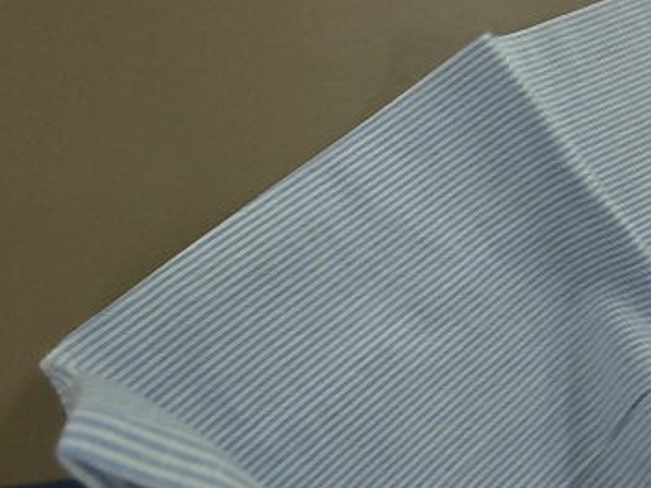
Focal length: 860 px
- Give the depth of the spot at 618,270 relative to the camera.
A: 297mm
B: 575mm
C: 79mm
D: 153mm
- A
- Compute the depth of the spot at 119,222 in camera coordinates.
A: 254mm
B: 126mm
- A
- Can you tell if the spot at 110,328 is closer to the camera than the spot at 341,119?
A: No
B: Yes
- B
- How far would I have to move to get from the spot at 474,98 to the spot at 618,270 in a straight line?
A: 79mm
B: 36mm
- A
- How far is the spot at 322,113 from where the picture was taken?
A: 615mm
B: 282mm
C: 1345mm
- B
- Report the depth value at the spot at 474,98.
A: 296mm
B: 608mm
- A
